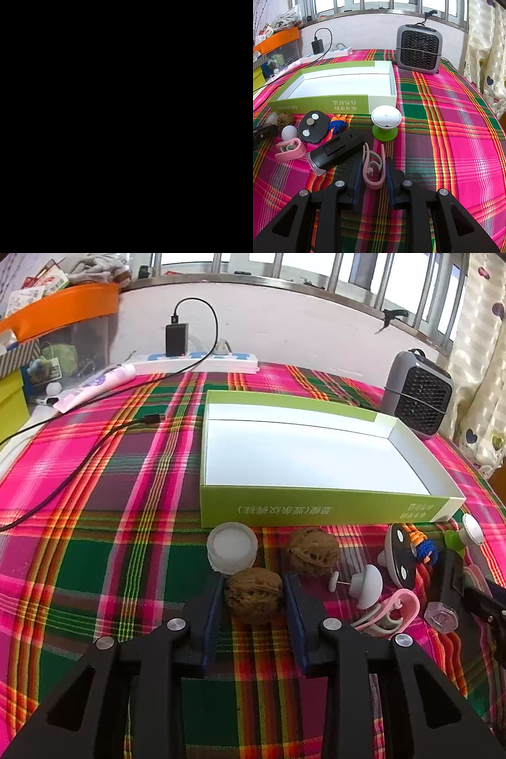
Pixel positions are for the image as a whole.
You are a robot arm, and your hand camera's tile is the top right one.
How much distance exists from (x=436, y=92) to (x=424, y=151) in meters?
0.15

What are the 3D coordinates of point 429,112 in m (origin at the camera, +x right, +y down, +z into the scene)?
(0.082, -0.022, 0.183)

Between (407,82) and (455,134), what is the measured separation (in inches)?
5.86

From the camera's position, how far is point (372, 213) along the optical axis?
0.300 feet

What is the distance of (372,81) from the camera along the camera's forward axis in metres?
0.24

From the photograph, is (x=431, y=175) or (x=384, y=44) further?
(x=384, y=44)

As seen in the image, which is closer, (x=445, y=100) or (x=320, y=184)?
(x=320, y=184)

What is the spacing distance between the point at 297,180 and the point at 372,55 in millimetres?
444

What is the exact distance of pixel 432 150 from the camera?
138mm

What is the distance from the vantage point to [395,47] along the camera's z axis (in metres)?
0.51

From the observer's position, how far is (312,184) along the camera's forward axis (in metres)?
0.10

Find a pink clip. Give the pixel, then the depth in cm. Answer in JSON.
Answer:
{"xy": [374, 171], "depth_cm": 11.9}

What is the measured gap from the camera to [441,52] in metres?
0.23

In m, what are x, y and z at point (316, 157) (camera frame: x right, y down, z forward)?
(-0.065, 0.032, 0.108)

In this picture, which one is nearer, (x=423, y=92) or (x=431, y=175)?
(x=431, y=175)

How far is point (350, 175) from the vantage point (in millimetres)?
88

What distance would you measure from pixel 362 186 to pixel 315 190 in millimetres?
53

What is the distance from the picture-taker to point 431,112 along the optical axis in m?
0.18
